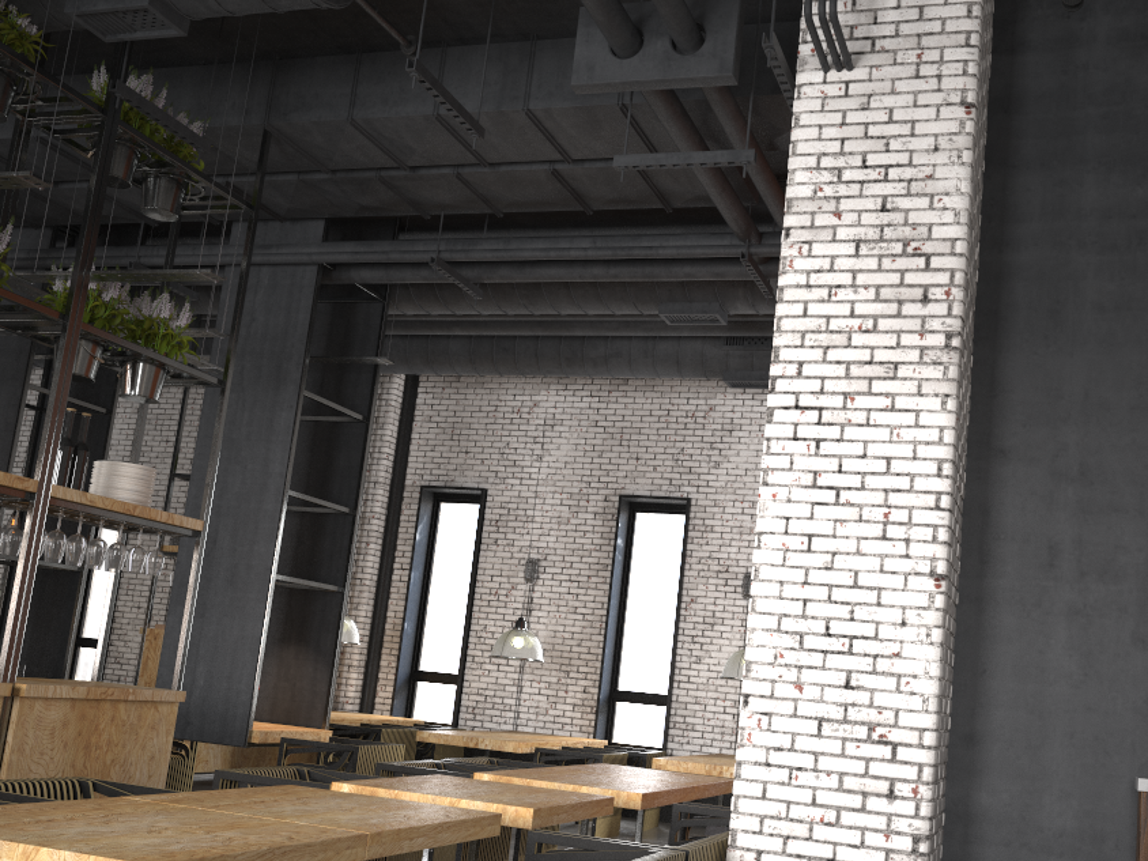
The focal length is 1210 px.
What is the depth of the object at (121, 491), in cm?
691.8
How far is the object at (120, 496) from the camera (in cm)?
691.2
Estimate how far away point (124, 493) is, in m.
6.895
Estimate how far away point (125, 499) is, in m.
6.886
